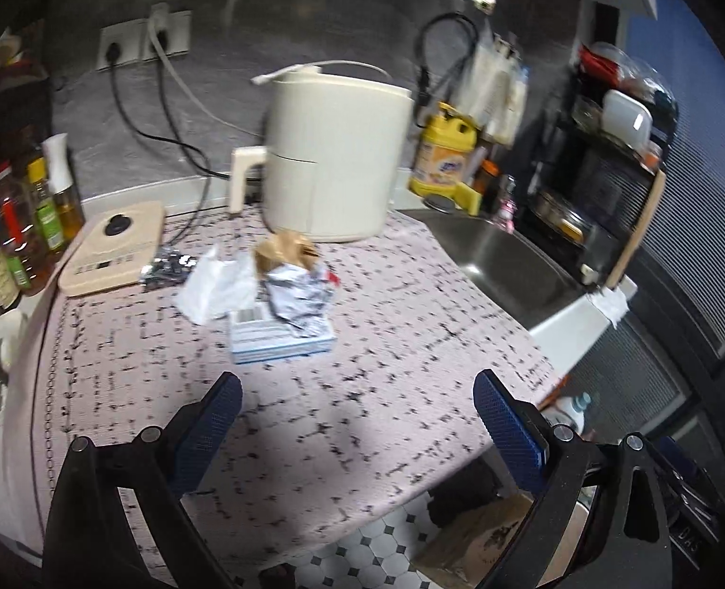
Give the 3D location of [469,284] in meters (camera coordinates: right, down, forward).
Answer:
(0.176, -0.017, 0.456)

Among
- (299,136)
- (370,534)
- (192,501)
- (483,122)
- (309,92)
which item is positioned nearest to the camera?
(192,501)

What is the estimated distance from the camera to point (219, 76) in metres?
0.37

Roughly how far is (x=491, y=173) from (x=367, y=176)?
0.54 metres

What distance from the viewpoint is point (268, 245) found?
0.31 m

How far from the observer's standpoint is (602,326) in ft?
1.50

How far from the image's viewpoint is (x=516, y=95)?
0.57m

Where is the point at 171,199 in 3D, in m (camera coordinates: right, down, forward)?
(-0.376, -0.188, 0.464)

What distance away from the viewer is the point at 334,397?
0.27 meters

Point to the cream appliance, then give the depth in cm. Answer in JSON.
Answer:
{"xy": [338, 159], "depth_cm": 36.0}

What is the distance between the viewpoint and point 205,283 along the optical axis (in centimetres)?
31.2

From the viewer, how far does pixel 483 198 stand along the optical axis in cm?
75.8

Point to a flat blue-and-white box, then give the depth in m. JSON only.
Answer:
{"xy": [281, 337], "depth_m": 0.283}

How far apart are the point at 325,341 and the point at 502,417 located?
22.7cm

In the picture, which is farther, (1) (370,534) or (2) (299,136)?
(1) (370,534)

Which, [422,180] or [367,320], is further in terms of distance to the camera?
[422,180]

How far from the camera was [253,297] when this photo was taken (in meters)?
0.30

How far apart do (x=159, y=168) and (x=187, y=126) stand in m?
0.10

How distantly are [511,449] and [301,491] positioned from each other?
0.615 ft
